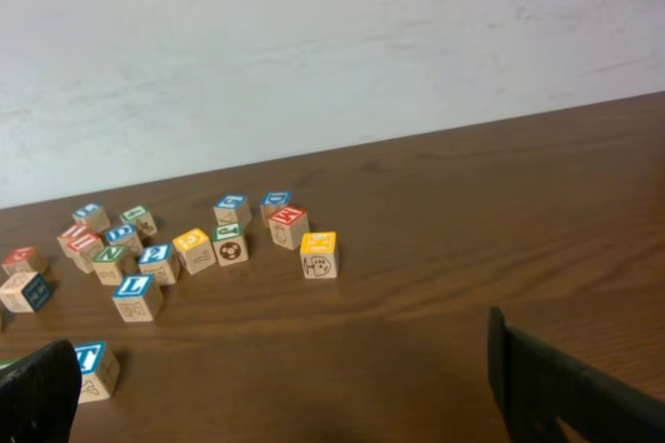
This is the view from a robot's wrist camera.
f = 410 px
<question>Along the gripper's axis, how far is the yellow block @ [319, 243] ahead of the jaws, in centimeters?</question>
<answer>25.1 centimeters.</answer>
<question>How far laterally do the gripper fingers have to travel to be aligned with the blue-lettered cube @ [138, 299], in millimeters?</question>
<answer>Left by 119 millimeters.</answer>
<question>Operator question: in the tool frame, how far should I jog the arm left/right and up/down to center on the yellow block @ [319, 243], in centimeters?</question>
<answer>Right by 3.8 centimeters, down by 9.6 centimeters.</answer>
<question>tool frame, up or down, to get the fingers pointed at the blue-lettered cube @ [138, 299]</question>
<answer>Down.</answer>
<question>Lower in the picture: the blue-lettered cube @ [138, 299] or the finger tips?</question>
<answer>The finger tips.</answer>
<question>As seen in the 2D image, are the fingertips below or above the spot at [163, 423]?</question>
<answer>Above.</answer>
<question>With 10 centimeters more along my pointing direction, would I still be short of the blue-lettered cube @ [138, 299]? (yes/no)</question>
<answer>Yes.</answer>
